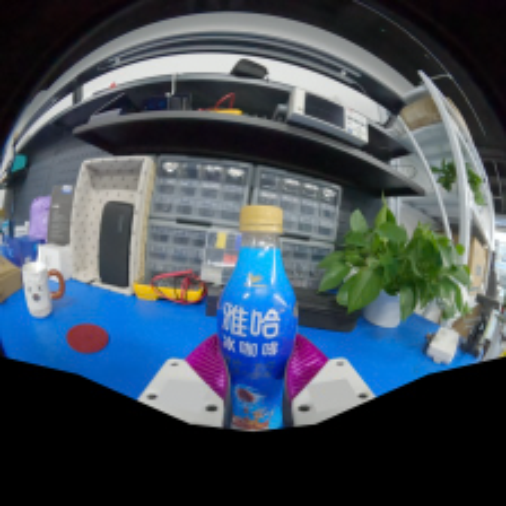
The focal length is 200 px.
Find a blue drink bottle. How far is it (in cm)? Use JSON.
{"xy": [256, 310], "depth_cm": 9.7}
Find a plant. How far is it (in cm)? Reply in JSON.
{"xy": [382, 265], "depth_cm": 33.3}
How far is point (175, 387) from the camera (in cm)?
6.8
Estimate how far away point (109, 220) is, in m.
0.396
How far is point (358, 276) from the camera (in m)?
0.368
